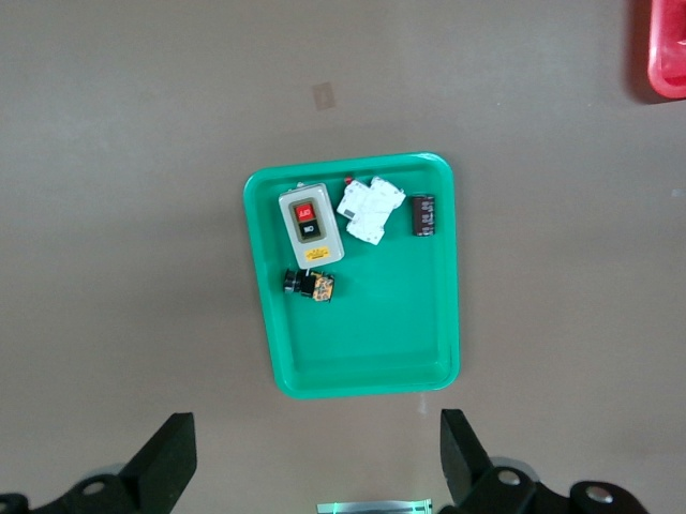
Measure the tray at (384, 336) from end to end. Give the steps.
Actual size: about 32.8 cm
Endpoints: (345, 160), (367, 393)
Apparent size = sqrt((367 - 345)^2 + (393 - 160)^2) = 234 px
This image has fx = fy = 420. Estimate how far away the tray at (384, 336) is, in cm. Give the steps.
Distance from the camera = focal length * actual size / apparent size = 420 * 32.8 / 234 = 58.9 cm
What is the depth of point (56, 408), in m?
0.66
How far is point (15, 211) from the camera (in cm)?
57.1
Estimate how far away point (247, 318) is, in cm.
60.3
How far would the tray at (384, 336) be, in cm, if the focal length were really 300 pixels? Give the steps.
Distance from the camera = focal length * actual size / apparent size = 300 * 32.8 / 234 = 42.1 cm
